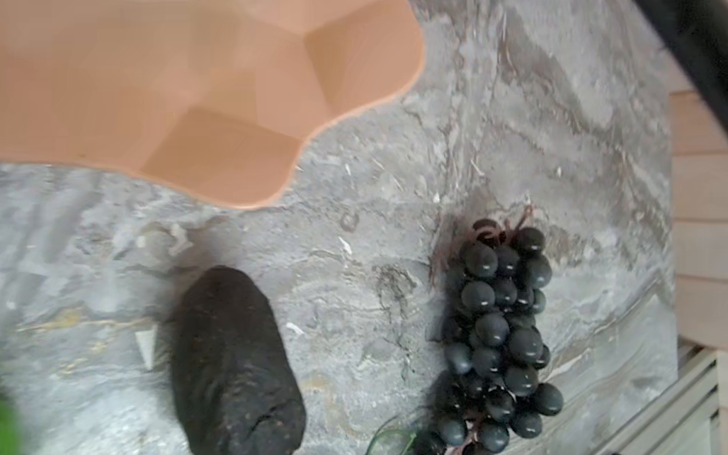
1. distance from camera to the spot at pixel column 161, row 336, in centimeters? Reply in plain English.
From the viewpoint of this photo, the spot at pixel column 161, row 336 is 21.5 centimeters away.
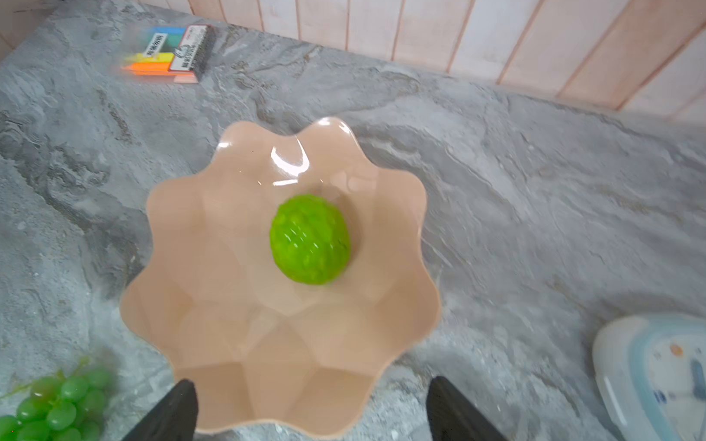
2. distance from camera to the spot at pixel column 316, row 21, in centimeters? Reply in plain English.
From the viewpoint of this photo, the spot at pixel column 316, row 21 is 42.9 centimeters away.
